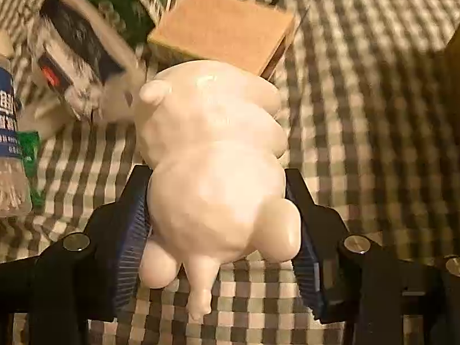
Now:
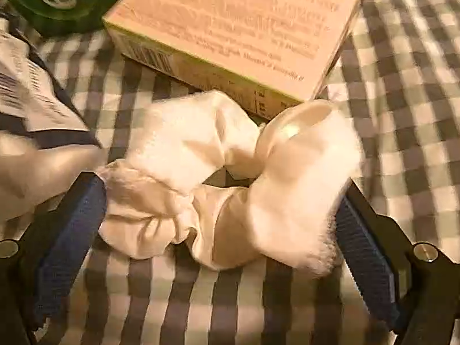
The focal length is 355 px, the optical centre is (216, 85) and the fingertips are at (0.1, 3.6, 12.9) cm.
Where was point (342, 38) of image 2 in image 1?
[278, 44]
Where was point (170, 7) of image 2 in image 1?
[184, 30]
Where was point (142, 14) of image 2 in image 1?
[168, 34]
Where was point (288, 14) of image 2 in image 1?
[250, 32]
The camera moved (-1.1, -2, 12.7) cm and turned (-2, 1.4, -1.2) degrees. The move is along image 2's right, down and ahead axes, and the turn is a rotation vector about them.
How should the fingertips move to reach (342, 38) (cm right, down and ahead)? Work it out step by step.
Match in image 1: (278, 44)
Lens distortion: small
Corrected for the turn = (278, 44) rotated by (2, -1.4, 1.2) degrees = (270, 33)
Parallax in x = 270 - 342 = -72 px
Pixels from centre = 270 - 216 = 54 px
Depth = (focal length * move right - pixels from centre * move ahead) / parallax = (355 * (-1.1) - 54 * 12.7) / (-72) = (-390.5 - 685.8) / (-72) = -1076.3 / (-72) = 14.9 cm
Right of the camera ~ 5.6 cm
Down from the camera ~ -2.1 cm
From the fingertips = (right, down, depth) - fingertips = (5.6, -2.1, 14.9) - (0.1, 3.6, 12.9) = (5.5, -5.7, 2.0) cm
If I closed now, would that point be between the fingertips? no
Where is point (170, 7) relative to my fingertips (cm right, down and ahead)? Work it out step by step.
Match in image 1: (184, 30)
Lens distortion: small
Corrected for the turn = (184, 30) rotated by (2, -1.4, 1.2) degrees = (176, 16)
Parallax in y = 16 - 7 = 9 px, too small to triangulate
Depth by eye ~ 15.8 cm
Right of the camera = (x - centre x) * depth / focal length = (170 - 216) * 15.8 / 355 = -2.0 cm
Down from the camera = (y - centre y) * depth / focal length = (7 - 85) * 15.8 / 355 = -3.5 cm
From the fingertips = (right, down, depth) - fingertips = (-2.0, -3.5, 15.8) - (0.1, 3.6, 12.9) = (-2.1, -7.1, 2.9) cm
If I closed now, would that point be between the fingertips? no
